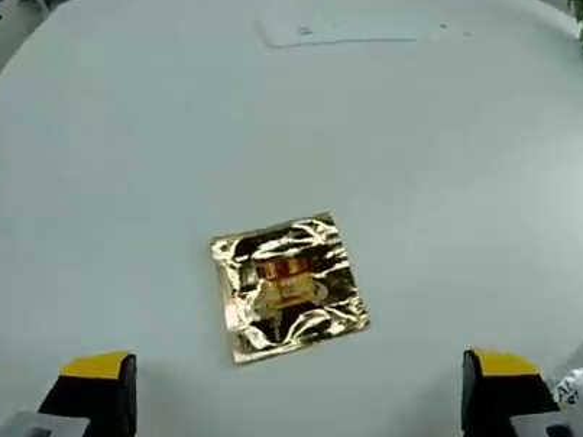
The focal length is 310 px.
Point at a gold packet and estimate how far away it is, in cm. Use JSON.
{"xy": [291, 293], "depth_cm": 14.0}
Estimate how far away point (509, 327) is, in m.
0.13
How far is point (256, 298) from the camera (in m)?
0.14
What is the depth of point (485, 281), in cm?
14.4
